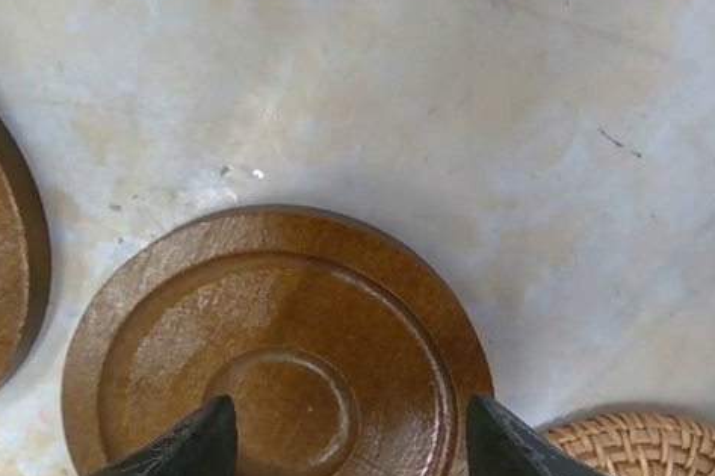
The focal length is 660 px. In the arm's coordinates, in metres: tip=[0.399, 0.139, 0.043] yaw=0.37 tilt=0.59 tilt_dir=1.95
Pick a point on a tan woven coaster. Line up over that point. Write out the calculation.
Tan woven coaster: pixel (662, 454)
Spot straight below the gripper: (351, 382)
Offset right in the image ≈ 0.084 m
Offset up in the image ≈ -0.022 m
Image right, in the arm's axes = (cos(yaw), sin(yaw)) = (cos(0.37), sin(0.37)) = (0.932, 0.362)
Image up, in the arm's axes = (-sin(yaw), cos(yaw)) = (-0.362, 0.932)
Move = offset right · image right + offset up · image up = 0.084 · (0.932, 0.362) + (-0.022) · (-0.362, 0.932) = (0.086, 0.010) m
Target = tip + move = (0.399, 0.139) + (0.086, 0.010) = (0.485, 0.149) m
Length of the move = √(0.086² + 0.010²) = 0.087 m
Lined up before moving (within 0.02 m)? 0.087 ≥ 0.02, so no
